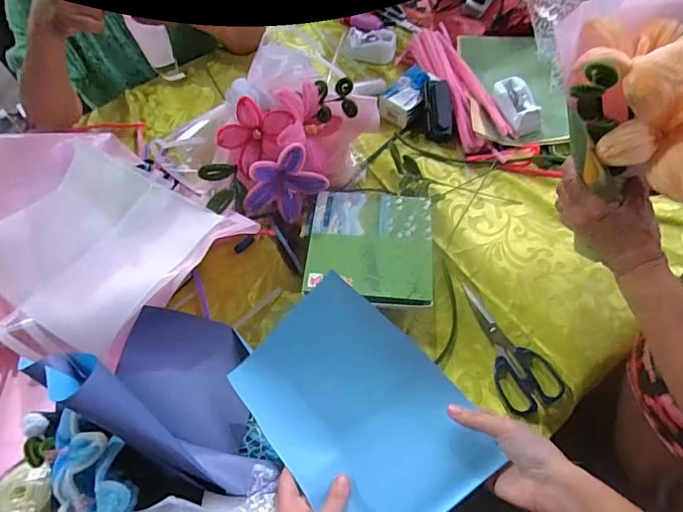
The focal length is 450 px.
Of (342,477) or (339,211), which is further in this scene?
(339,211)

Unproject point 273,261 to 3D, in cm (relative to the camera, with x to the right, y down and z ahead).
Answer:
(-10.0, 0.8, 65.9)

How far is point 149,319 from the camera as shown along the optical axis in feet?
1.762

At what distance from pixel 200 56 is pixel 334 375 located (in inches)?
29.47

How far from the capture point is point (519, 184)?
0.730m

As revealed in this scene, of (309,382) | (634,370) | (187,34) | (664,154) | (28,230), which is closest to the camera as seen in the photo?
(664,154)

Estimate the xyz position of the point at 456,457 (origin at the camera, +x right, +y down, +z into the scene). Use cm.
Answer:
(11.1, 19.4, 43.3)

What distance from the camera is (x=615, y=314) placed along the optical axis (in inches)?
23.45

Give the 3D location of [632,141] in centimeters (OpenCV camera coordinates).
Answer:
(25.7, -10.2, 39.6)

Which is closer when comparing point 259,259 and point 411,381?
point 411,381

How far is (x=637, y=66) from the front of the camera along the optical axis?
0.392 m

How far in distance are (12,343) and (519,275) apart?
651 millimetres

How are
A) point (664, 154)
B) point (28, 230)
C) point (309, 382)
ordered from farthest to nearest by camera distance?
1. point (28, 230)
2. point (309, 382)
3. point (664, 154)

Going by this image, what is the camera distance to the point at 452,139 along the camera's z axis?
77.4 cm

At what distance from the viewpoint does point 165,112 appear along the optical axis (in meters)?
0.841

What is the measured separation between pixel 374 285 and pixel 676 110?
35.8cm

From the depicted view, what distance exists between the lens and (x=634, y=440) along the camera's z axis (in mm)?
545

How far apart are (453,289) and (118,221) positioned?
0.483 metres

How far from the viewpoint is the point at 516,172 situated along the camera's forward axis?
746 mm

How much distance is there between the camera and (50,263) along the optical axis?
603 millimetres

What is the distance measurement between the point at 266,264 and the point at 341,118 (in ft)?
0.835

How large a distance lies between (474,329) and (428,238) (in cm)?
13.9

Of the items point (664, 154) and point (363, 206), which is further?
point (363, 206)
